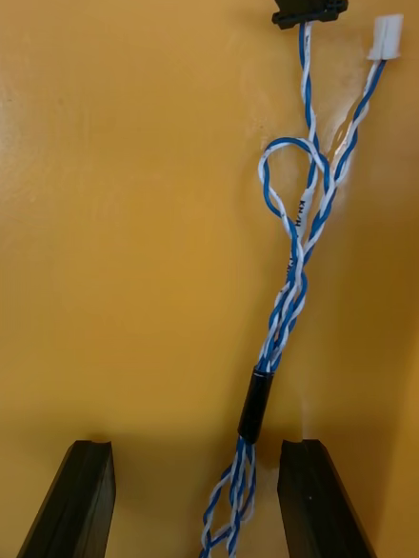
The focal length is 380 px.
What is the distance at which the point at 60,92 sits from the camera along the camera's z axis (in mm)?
82

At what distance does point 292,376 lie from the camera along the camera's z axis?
0.339ft

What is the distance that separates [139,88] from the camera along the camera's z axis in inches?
3.29

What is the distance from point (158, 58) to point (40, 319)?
0.07 m

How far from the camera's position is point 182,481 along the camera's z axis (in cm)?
10.8

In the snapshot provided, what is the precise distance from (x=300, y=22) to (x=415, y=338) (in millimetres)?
84

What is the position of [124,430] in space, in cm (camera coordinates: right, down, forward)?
(-2.3, 4.1, 10.2)

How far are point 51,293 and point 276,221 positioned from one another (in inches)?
2.30

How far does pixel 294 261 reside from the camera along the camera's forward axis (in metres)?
0.09

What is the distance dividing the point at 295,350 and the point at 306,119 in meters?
0.06

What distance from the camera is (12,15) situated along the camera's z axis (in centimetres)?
7.8

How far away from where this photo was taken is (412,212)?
0.314 feet

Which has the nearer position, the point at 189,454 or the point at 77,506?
the point at 77,506

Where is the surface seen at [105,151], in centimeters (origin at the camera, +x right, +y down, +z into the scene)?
(-2.4, -3.0, 8.6)

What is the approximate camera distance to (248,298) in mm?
97

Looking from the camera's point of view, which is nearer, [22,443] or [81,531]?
[81,531]

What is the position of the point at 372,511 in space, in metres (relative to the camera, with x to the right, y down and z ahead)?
(0.049, 0.071, 0.116)

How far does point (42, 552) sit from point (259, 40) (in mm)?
114

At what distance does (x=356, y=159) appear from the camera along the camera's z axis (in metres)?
0.09

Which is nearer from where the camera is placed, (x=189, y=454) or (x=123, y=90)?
(x=123, y=90)
